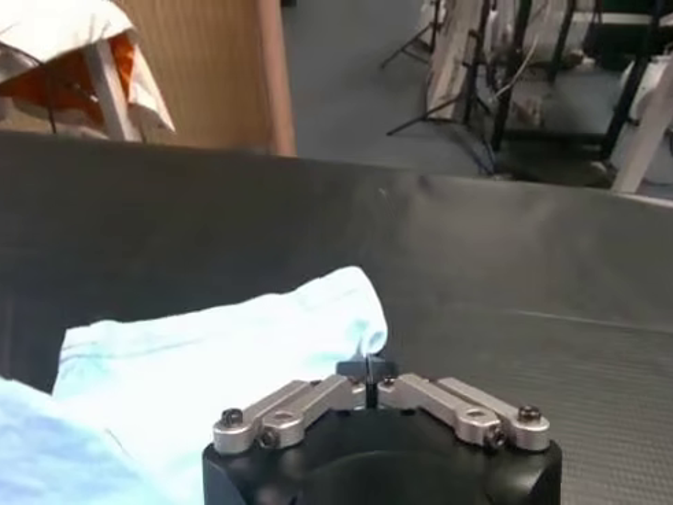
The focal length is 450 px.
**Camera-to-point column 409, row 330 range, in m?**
0.24 metres.

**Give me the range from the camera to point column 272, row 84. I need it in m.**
1.36 metres.

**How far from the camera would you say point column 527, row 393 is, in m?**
0.21 metres.

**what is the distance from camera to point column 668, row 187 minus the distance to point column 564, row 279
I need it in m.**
1.56 metres.

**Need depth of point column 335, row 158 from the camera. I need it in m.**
2.05 metres.

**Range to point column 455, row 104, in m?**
2.19 metres.

